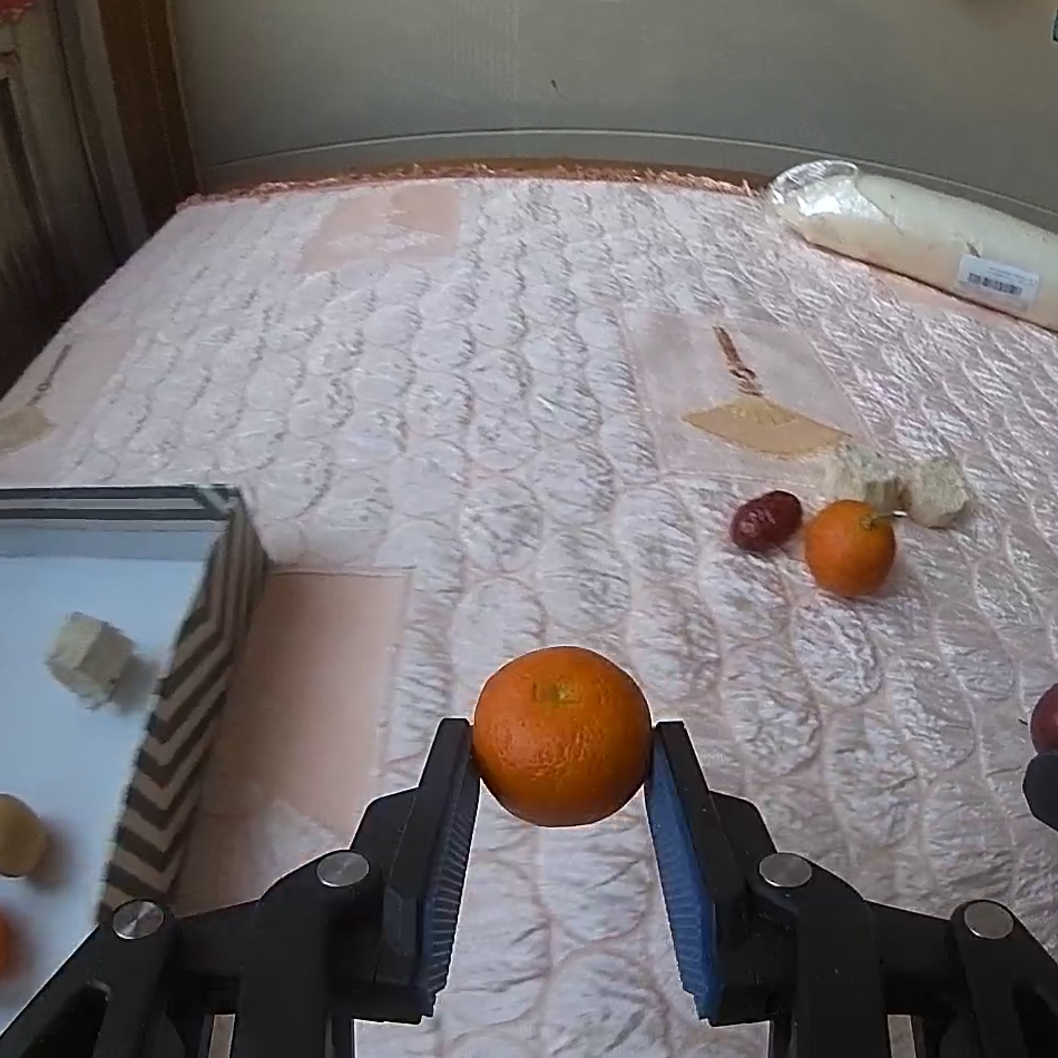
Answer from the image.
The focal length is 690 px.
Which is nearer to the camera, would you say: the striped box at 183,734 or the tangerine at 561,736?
The tangerine, it seems.

